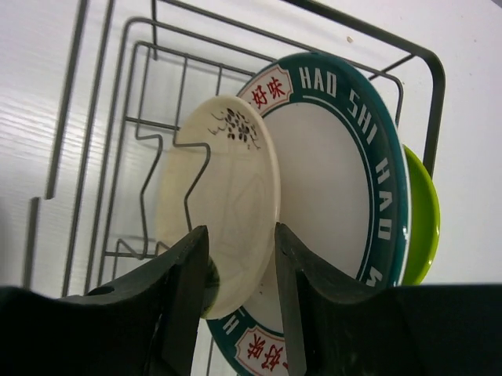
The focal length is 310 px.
(1) Figure out the distance from the fingertips to the rack seen at <103, 250>. Measure in meters.
Solution: 0.166 metres.
(2) Verify: TCP axis passes within 0.04 metres of the white plate seen at <234, 199>.
Solution: Yep.
(3) The white plate seen at <234, 199>: how far in front of the fingers, along the direction the hand points? Measure in meters.
Solution: 0.036 metres.
